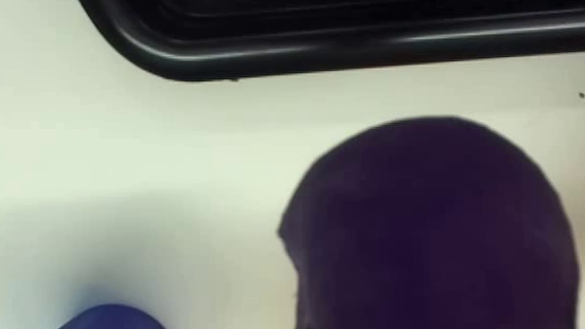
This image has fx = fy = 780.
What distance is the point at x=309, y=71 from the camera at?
25.8 cm

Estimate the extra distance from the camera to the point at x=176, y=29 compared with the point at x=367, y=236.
12.6 cm

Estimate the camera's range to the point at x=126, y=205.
30.4 cm

